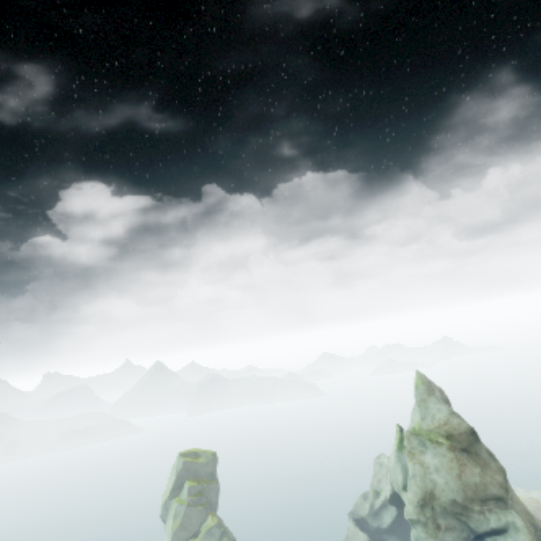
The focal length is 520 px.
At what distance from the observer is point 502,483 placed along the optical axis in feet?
218

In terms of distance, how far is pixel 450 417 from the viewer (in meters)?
68.8

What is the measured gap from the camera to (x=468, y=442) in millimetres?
68113

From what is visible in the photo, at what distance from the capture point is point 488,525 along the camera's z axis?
63.9 meters

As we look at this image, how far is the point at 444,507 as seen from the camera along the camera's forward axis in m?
65.2

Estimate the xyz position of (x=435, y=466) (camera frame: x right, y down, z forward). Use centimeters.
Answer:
(2025, 2448, 6651)

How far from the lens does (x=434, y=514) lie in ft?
215

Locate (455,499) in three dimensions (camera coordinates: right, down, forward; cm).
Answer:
(2205, 2774, 6482)

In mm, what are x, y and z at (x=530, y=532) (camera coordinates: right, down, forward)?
(29699, 30249, 62442)

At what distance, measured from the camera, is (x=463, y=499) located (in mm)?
64822

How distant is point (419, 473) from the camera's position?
66.8m

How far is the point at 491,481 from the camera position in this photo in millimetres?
65642
